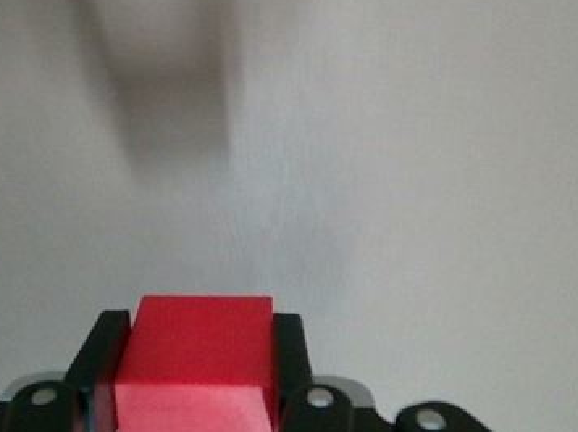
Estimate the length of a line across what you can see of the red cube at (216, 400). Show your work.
Actual span ≈ 3.2 cm
Edge pixels: (115, 400), (275, 400)
Apparent span = 275 − 115 = 160 px
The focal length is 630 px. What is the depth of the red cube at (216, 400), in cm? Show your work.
Depth = focal length × actual span / apparent span = 630 × 3.2 / 160 = 12.6 cm
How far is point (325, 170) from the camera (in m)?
0.220
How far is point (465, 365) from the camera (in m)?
0.264
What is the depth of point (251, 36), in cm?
19.8
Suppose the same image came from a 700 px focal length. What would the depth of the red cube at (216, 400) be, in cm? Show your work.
Depth = focal length × actual span / apparent span = 700 × 3.2 / 160 = 14.0 cm
